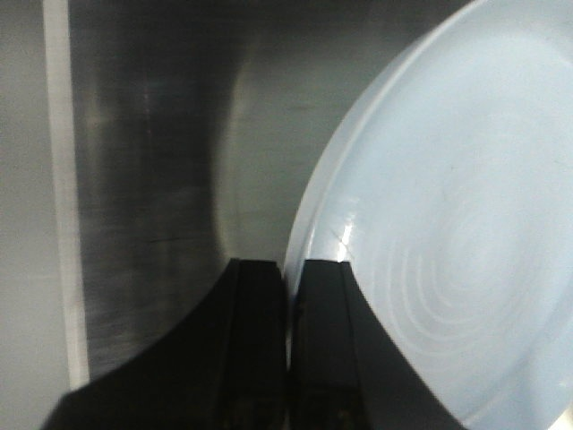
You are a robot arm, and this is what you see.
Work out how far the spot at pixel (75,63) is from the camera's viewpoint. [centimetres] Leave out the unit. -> 17.3
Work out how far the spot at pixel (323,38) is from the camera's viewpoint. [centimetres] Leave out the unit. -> 19.3
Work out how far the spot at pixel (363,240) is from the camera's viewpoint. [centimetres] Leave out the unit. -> 14.0
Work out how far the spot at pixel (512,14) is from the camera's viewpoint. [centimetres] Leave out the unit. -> 13.6
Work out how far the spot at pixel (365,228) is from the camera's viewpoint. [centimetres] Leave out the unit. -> 13.9
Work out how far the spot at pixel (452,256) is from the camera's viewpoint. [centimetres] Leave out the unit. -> 16.0
